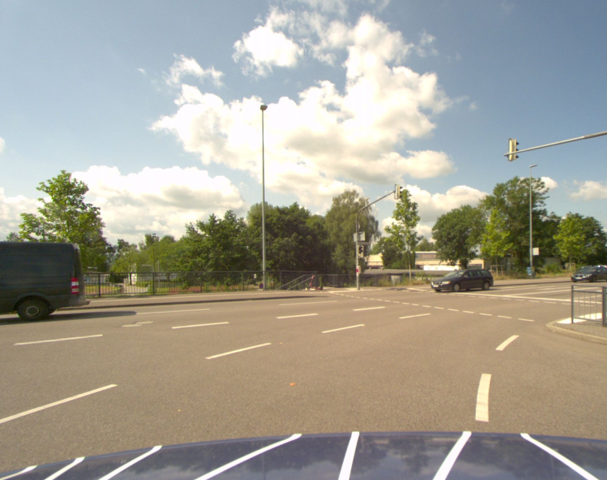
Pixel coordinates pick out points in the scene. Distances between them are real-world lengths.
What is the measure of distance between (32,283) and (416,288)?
69.1ft

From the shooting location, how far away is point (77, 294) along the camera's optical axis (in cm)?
1265

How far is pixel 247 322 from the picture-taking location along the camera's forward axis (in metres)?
10.9

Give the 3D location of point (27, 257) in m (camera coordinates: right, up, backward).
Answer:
(-8.81, -0.64, -12.42)

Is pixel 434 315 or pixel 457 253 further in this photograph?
pixel 457 253

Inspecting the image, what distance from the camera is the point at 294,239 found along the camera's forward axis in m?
49.4

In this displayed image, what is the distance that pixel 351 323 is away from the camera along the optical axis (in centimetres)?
986

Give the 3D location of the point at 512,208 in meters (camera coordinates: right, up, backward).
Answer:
(34.69, 5.40, -50.17)

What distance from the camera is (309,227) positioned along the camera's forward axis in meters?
55.0

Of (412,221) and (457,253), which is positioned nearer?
(412,221)

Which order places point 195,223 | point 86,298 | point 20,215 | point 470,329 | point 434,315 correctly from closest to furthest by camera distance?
1. point 470,329
2. point 434,315
3. point 86,298
4. point 20,215
5. point 195,223

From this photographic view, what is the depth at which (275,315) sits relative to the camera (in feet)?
41.3

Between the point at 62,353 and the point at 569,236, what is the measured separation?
4877cm

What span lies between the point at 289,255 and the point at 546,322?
44.6 m

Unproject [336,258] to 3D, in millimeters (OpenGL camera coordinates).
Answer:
(5798, -3010, -53629)

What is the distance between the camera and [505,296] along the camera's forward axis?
16398 mm

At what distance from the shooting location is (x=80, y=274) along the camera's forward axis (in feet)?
42.4

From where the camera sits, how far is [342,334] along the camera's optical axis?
839cm

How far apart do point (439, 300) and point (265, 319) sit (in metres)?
8.90

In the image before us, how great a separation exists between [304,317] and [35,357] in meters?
6.93

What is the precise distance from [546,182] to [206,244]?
169ft

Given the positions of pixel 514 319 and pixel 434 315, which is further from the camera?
pixel 434 315

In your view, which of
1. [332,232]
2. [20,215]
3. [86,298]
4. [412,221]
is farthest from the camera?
[332,232]
